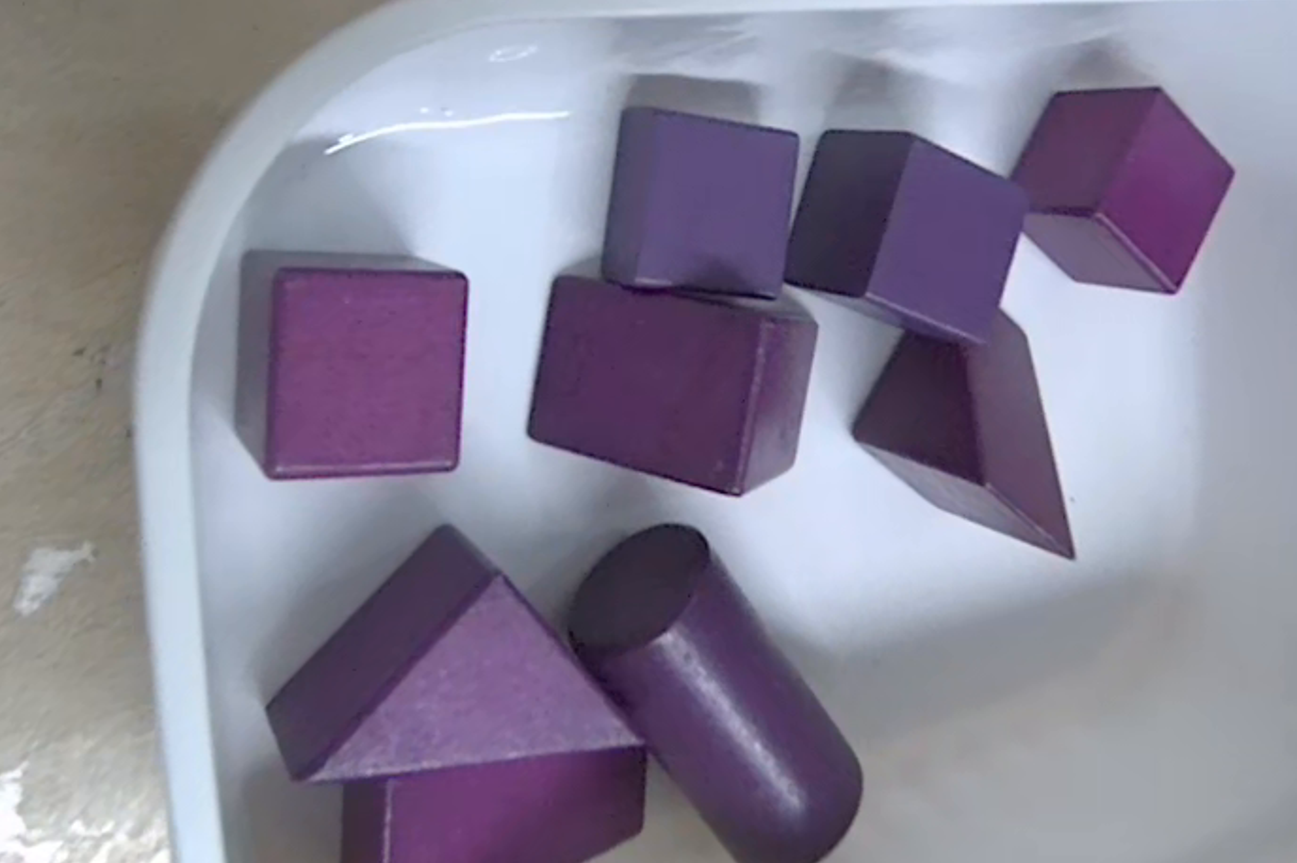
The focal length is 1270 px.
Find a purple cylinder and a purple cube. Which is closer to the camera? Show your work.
Purple cylinder: pixel (679, 651), depth ≈ 21.3 cm
Purple cube: pixel (1118, 170), depth ≈ 24.7 cm
Depths: 21.3 < 24.7
Closer: purple cylinder
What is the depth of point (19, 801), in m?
0.20
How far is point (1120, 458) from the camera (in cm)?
29.8
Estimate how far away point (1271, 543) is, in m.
0.29
